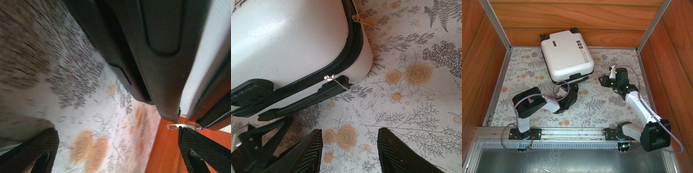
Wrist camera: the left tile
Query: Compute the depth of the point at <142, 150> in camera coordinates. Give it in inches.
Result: 16.4 inches
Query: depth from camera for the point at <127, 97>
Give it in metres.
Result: 0.214 metres
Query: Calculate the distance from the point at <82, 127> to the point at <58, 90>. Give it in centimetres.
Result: 4.8 centimetres
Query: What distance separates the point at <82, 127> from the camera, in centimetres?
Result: 12.6 centimetres
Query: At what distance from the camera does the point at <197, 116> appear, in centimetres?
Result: 16.6 centimetres
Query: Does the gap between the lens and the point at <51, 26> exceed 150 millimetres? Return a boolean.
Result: False
